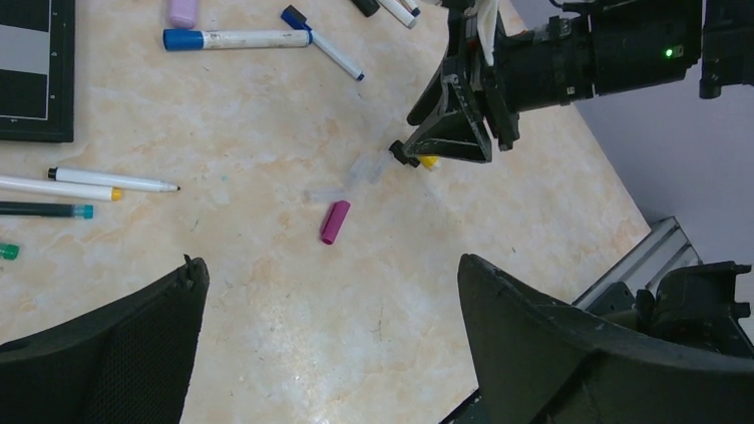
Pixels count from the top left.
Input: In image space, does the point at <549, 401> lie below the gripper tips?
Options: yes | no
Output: yes
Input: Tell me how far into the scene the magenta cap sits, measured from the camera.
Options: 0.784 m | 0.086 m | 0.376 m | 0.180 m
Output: 0.376 m
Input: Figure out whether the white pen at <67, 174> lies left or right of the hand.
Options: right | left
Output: left
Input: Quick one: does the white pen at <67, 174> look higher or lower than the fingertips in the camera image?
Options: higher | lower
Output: higher
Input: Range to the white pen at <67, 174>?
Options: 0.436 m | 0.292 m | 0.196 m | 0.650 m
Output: 0.292 m
